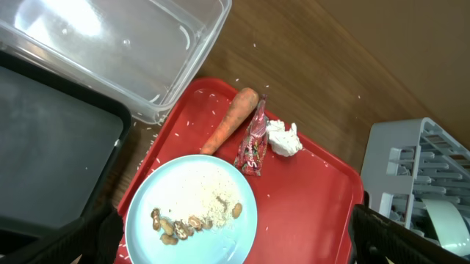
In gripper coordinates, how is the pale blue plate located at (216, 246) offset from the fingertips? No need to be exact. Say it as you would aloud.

three centimetres left / twenty-three centimetres down / seventeen centimetres forward

